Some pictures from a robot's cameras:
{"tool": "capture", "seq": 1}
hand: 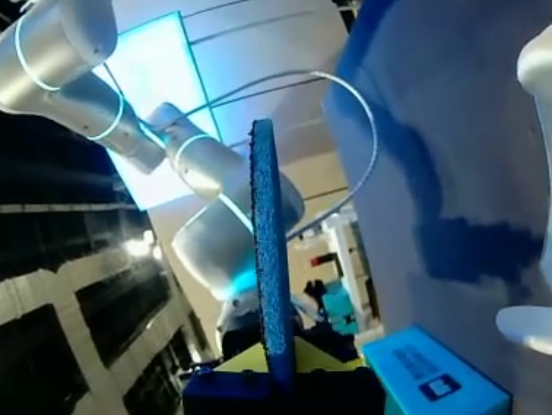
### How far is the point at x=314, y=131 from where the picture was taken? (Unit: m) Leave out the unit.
2.1

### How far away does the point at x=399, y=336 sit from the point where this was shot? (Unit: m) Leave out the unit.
0.6

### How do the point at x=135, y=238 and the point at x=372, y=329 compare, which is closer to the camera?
point at x=372, y=329

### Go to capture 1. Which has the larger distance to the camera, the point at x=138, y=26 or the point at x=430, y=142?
point at x=138, y=26

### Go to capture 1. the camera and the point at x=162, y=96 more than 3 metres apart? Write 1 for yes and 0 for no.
0

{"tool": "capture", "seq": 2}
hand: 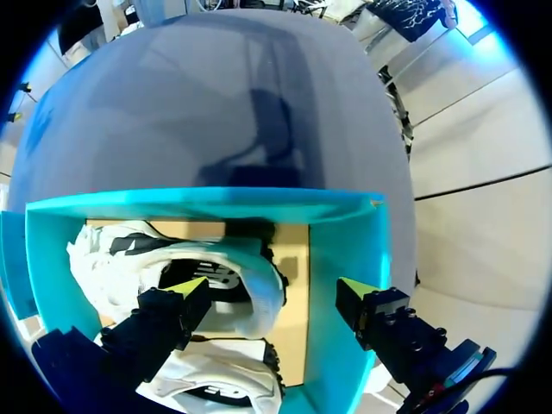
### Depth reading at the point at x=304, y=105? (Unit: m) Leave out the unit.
0.3

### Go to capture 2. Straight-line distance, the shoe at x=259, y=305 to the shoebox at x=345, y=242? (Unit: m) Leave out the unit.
0.1

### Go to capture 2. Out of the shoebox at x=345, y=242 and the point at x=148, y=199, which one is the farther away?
shoebox at x=345, y=242

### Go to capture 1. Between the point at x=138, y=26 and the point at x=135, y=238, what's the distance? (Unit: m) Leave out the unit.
5.2

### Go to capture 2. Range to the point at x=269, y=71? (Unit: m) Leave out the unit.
0.3

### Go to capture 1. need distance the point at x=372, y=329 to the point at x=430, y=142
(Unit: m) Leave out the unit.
1.7

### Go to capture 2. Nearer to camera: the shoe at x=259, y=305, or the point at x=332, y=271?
shoe at x=259, y=305

